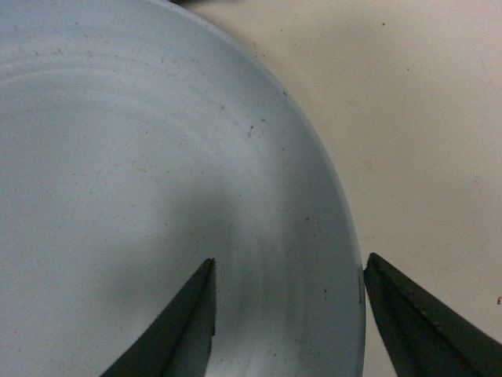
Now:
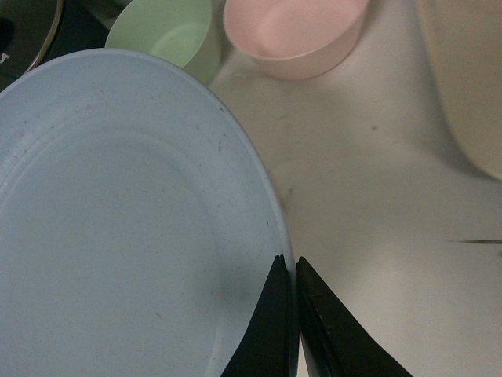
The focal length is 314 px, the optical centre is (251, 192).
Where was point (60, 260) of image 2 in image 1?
out of view
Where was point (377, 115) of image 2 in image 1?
out of view
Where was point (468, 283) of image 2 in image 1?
[34, 147]
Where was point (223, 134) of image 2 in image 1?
moved
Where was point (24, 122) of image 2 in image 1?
out of view
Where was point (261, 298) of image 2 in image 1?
on the gripper
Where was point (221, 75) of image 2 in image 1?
out of view
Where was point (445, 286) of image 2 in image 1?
[5, 157]
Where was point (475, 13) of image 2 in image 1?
out of view
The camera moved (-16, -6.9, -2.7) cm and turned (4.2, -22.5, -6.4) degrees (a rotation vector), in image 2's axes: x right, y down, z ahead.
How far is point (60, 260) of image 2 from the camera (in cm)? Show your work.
In image 1: out of view, so can't triangulate
Estimated depth ~ 15.5 cm
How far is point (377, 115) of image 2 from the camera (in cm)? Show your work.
In image 1: out of view, so can't triangulate
Estimated depth ~ 23.3 cm
